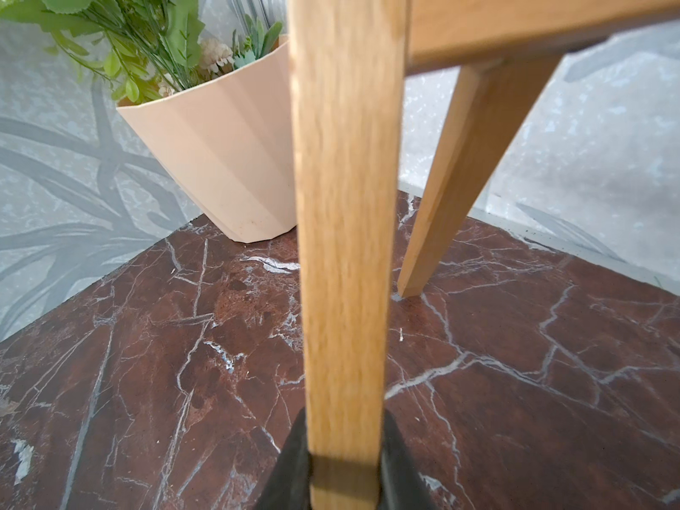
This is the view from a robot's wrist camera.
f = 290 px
In three-dimensional space, how far apart are the spot at (558, 411) and the spot at (72, 485)? In mm, please.
373mm
what is distance of the spot at (437, 296) to the camera
In mm, please.
265mm
What distance separates the spot at (519, 283) from the camera? In mm, please.
253mm
Q: distance between the spot at (437, 296) and the spot at (626, 307)? In mm, please.
138mm
Which sits closer to the camera, the spot at (590, 120) or the spot at (181, 142), in this frame?
the spot at (590, 120)
Distance of the spot at (626, 307) from the lens? In mm, please.
217mm
I want the one farther from the camera, the spot at (558, 411) or the spot at (72, 485).
the spot at (72, 485)
